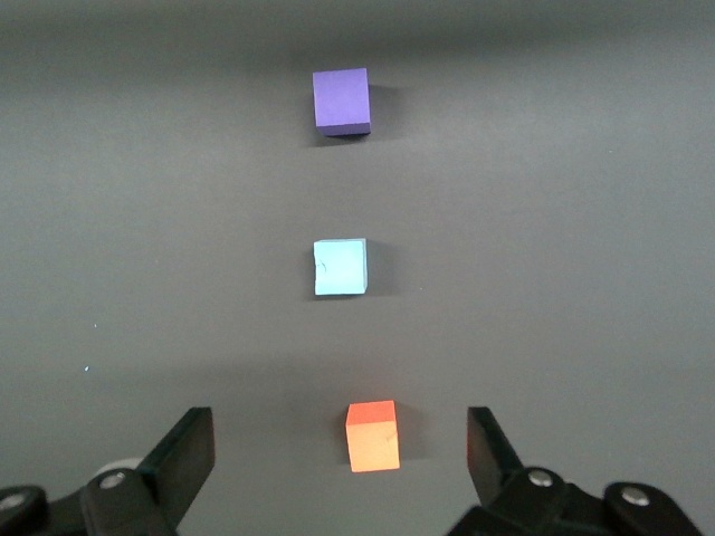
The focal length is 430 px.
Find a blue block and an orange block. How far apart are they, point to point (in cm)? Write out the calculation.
Blue block: at (341, 259), depth ≈ 52.7 cm
Orange block: at (371, 424), depth ≈ 53.2 cm
Offset across the image ≈ 20.7 cm
Depth offset = 53.2 - 52.7 = 0.5 cm
Distance = √(offset across the image² + depth offset²) = √(20.7² + 0.5²) = 20.7 cm
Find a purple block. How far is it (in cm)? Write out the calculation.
Position in the image: (341, 95)
Edge pixels: (315, 104), (368, 100)
Size in the image = √((368 - 315)² + (104 - 100)²) = 53 px
Physical size ≈ 5.8 cm
Depth = focal length · physical size / size in the image = 430 · 5.8 / 53 = 47.1 cm
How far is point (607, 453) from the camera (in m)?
0.577
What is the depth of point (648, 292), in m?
0.547
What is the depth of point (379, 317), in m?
0.570
